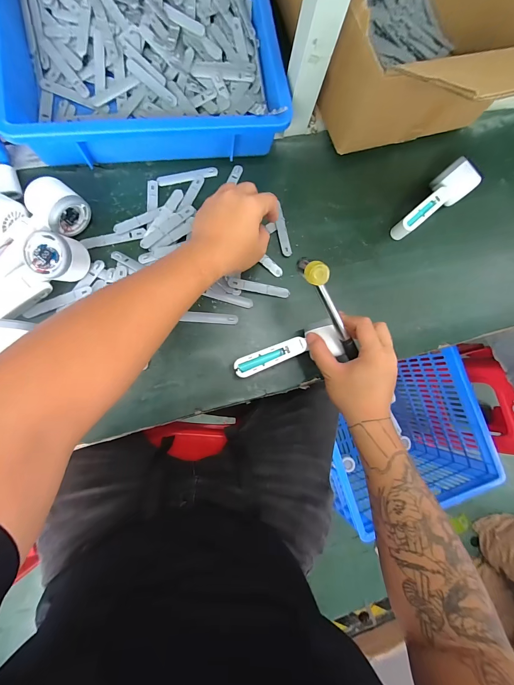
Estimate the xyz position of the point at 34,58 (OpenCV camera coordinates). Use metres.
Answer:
(-0.329, -0.419, 0.423)

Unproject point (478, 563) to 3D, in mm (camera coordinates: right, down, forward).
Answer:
(934, 932, 1206)

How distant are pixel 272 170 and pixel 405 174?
0.815 ft

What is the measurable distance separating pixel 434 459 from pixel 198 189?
3.692 feet

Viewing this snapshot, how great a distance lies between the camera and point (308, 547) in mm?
464

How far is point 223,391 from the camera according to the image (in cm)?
41.5

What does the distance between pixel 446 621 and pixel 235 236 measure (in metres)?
0.448

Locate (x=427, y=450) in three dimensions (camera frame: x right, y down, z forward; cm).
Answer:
(63.9, 40.5, 107.4)

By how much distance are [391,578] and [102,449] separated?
1.458 ft

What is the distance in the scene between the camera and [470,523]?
122.6cm

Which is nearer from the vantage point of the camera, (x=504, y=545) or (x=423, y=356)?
(x=423, y=356)

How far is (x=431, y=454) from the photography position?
104.0 centimetres

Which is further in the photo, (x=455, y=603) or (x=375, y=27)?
(x=375, y=27)

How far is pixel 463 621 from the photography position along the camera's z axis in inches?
10.76

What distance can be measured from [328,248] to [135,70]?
0.396 m

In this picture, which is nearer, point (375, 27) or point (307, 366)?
point (307, 366)

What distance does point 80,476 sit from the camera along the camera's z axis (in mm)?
452

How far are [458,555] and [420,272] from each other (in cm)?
39.0

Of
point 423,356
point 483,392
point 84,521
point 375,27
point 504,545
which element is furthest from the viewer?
point 483,392

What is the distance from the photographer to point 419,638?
0.288 m

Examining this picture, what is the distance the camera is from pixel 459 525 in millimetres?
1190

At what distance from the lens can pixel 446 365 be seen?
876 millimetres

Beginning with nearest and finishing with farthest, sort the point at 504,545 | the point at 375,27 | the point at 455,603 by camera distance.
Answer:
the point at 455,603 < the point at 375,27 < the point at 504,545
